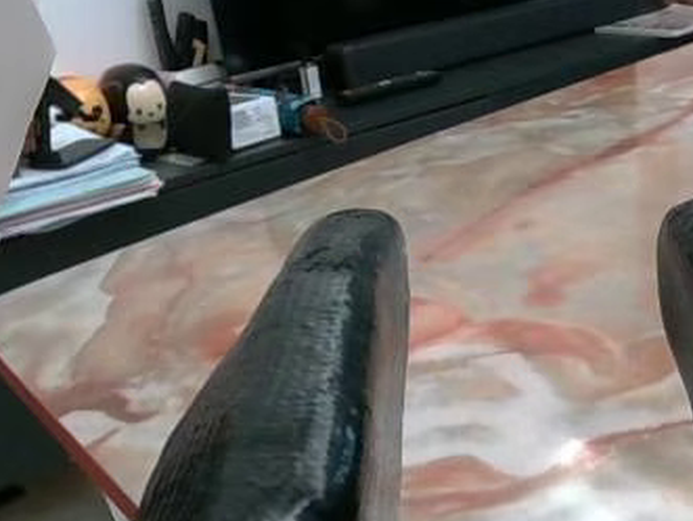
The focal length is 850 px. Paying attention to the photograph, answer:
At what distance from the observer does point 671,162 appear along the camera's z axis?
48.8 cm

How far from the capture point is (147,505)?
69 mm

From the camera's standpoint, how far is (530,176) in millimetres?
512

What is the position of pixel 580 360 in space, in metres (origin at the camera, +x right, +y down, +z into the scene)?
(0.086, 0.037, 0.302)

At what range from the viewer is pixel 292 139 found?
4.051 ft

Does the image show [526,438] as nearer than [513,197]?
Yes

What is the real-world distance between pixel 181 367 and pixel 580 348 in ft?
0.54

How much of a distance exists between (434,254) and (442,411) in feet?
0.49

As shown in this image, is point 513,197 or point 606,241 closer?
point 606,241

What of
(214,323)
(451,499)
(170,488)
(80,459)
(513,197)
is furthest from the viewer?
(513,197)

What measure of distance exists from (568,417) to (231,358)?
22.0 cm

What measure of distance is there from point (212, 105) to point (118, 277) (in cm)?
74.7

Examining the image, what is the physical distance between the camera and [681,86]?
2.115 ft

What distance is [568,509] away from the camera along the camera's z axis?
232 mm

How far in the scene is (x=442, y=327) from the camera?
34.9 centimetres

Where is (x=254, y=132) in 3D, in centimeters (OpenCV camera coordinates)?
(-12.9, -18.0, 123.1)

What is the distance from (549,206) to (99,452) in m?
0.27

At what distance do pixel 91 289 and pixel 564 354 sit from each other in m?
0.27

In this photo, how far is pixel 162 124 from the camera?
1369 mm

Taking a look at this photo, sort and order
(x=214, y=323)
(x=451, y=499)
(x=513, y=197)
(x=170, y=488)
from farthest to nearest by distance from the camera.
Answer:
1. (x=513, y=197)
2. (x=214, y=323)
3. (x=451, y=499)
4. (x=170, y=488)

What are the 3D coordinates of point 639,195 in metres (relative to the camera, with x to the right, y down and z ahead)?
(0.159, -0.036, 0.447)

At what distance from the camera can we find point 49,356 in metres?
0.40

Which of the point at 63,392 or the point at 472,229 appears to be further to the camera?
the point at 472,229
